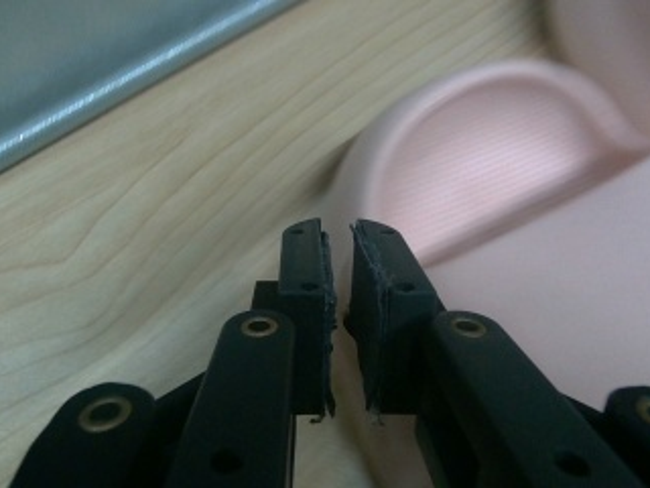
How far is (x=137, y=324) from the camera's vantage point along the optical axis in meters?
0.137

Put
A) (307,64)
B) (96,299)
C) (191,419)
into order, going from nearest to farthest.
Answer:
(191,419) → (96,299) → (307,64)

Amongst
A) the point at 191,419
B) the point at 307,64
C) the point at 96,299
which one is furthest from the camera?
the point at 307,64

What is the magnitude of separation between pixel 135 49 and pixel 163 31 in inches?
0.58

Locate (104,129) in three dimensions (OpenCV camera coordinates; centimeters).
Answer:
(-8.3, -4.3, 16.1)

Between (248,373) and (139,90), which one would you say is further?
(139,90)

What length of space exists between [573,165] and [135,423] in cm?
17.6

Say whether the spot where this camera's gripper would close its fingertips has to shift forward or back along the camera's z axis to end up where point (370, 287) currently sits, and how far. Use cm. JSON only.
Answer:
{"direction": "back", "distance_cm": 2.7}

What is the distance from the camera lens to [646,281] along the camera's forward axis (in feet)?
0.520

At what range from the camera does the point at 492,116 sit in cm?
16.7

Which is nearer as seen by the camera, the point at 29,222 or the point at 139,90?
the point at 29,222

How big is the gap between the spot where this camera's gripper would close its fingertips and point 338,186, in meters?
0.052

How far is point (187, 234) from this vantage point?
149mm

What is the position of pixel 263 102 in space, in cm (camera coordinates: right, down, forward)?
(-2.4, -5.5, 17.2)

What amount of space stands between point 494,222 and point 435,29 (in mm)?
92

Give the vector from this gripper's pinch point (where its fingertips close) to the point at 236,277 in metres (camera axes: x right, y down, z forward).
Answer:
(-0.032, 0.004, 0.031)

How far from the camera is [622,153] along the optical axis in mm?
176

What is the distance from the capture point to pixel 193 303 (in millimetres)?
141

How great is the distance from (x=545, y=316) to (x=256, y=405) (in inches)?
4.71

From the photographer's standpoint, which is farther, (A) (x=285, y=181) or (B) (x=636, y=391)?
(A) (x=285, y=181)

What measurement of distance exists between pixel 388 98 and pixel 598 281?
0.330 ft

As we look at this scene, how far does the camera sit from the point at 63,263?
0.141 metres

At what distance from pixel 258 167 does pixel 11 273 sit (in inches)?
3.57

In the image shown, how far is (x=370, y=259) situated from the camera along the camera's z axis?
0.091 metres

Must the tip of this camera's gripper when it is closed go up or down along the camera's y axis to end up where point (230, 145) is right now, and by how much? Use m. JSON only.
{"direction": "up", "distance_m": 0.045}

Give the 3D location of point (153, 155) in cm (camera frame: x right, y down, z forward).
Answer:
(-6.3, -3.3, 15.9)

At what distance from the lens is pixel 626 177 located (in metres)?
0.172
